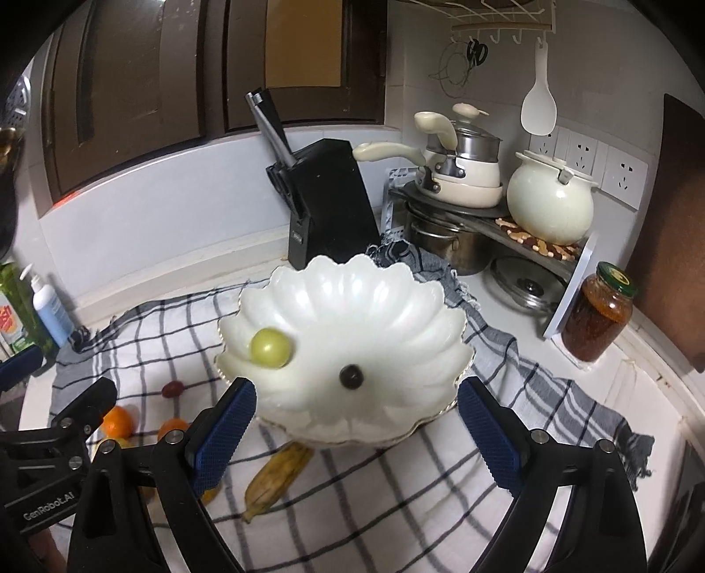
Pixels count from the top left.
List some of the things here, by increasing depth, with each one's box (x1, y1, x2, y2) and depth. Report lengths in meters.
- banana: [242, 442, 314, 523]; 0.196 m
- checkered cloth: [51, 242, 653, 573]; 0.201 m
- orange fruit: [157, 418, 189, 441]; 0.212 m
- red date: [161, 380, 185, 398]; 0.271 m
- green round fruit: [250, 327, 292, 368]; 0.297 m
- white ceramic pot: [507, 151, 597, 245]; 0.303 m
- white scalloped bowl: [216, 255, 475, 446]; 0.343 m
- black knife block: [267, 139, 380, 270]; 0.394 m

